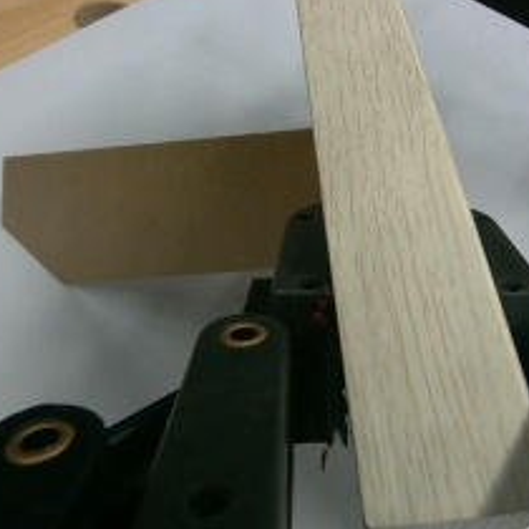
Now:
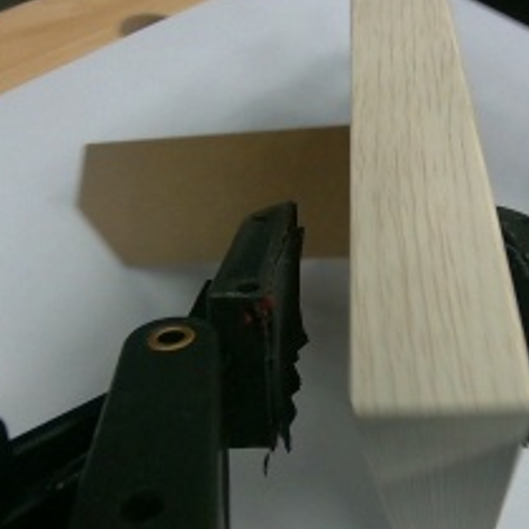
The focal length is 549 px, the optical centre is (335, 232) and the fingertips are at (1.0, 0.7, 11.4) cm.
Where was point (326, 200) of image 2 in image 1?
[278, 209]
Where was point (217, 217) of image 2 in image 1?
[161, 231]
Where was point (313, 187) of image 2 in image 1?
[266, 197]
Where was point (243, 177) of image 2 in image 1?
[188, 188]
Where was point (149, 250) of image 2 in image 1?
[89, 267]
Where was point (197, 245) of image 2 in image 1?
[143, 261]
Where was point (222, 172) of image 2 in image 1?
[165, 183]
